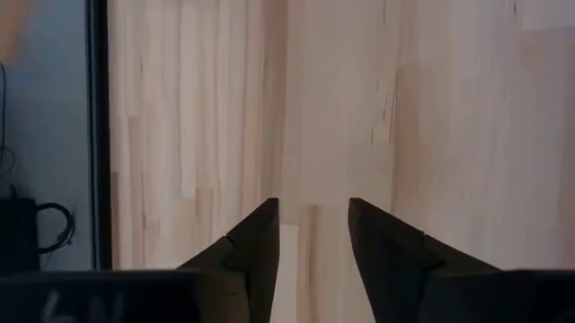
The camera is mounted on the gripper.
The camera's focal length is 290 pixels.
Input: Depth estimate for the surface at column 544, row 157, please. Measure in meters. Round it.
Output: 0.23 meters
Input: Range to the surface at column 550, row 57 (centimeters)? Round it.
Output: 23 centimeters
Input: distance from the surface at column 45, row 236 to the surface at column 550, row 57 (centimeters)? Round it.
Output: 234 centimeters
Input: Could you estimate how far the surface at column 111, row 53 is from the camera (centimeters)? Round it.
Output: 41 centimeters
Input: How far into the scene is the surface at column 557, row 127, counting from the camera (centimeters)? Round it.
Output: 23 centimeters
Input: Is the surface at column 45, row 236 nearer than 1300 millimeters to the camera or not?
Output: nope
